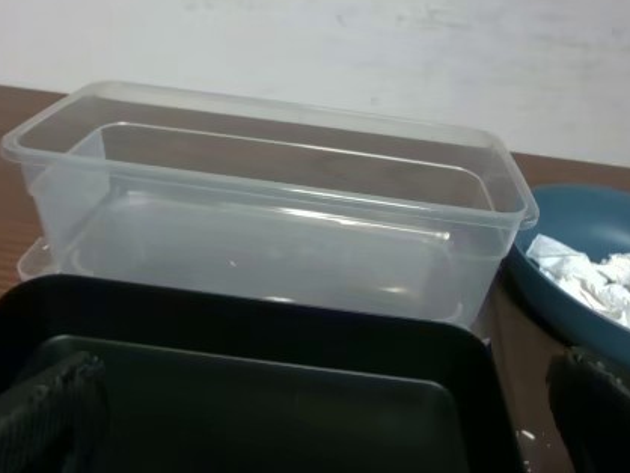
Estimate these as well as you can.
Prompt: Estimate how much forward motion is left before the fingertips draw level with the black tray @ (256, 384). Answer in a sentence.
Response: The gripper's remaining advance to be level with the black tray @ (256, 384) is 13.6 cm.

